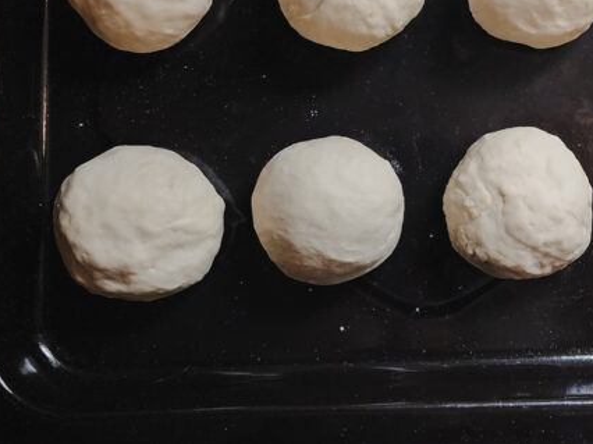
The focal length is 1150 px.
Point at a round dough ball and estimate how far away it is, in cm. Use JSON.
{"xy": [138, 223], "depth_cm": 47.7}
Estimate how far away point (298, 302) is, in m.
0.502
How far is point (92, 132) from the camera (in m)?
0.506
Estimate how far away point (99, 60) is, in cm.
50.6
